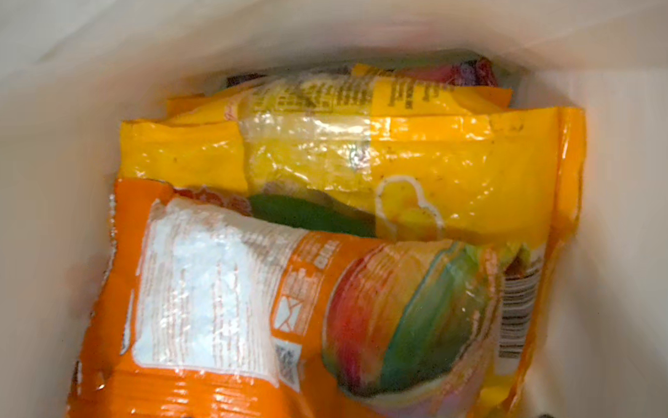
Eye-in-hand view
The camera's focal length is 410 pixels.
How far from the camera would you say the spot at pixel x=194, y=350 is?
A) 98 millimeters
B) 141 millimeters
B)
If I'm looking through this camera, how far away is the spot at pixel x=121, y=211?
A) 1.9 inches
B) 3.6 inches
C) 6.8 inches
C)
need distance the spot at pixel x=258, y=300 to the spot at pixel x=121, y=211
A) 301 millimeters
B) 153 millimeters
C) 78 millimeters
C)
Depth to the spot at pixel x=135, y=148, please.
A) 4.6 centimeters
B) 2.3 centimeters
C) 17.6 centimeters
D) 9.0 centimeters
C)
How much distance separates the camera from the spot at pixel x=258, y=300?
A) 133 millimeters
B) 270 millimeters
A)
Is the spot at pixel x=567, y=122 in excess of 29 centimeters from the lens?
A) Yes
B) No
B)
